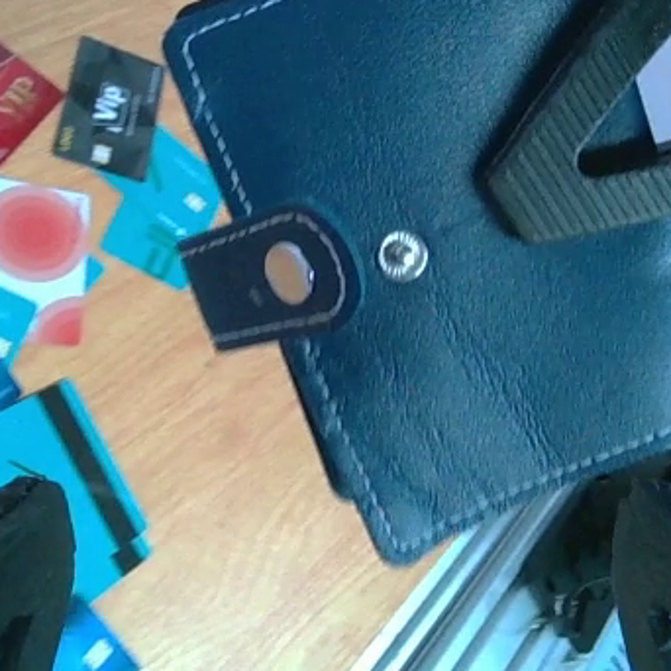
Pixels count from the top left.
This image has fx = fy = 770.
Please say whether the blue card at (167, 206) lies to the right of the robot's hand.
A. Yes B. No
B
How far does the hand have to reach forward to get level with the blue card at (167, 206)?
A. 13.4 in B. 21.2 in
A
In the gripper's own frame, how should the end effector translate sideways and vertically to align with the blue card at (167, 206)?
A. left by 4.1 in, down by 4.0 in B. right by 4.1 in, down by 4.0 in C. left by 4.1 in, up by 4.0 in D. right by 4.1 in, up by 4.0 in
A
